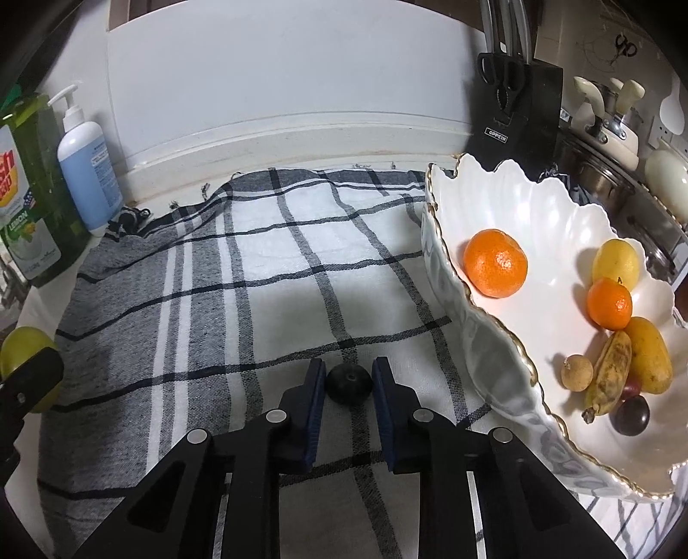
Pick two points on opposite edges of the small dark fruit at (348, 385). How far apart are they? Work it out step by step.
Real size ≈ 2.0 cm
Opposite edges: (342, 404), (355, 364)
Apparent size = √((355 − 342)² + (404 − 364)²) = 42 px
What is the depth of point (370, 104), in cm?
29.3
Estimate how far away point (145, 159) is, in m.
0.223
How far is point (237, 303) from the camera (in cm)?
15.5
